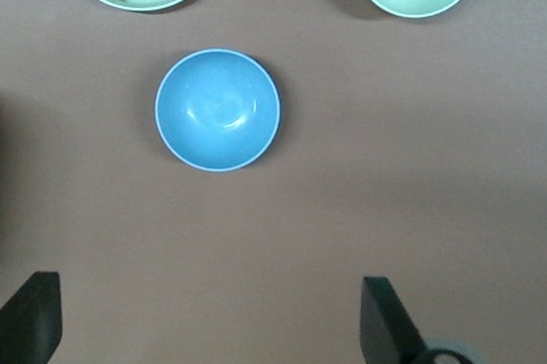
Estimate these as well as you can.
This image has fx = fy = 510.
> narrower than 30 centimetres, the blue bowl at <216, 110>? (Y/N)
Y.
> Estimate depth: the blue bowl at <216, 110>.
60.5 centimetres.
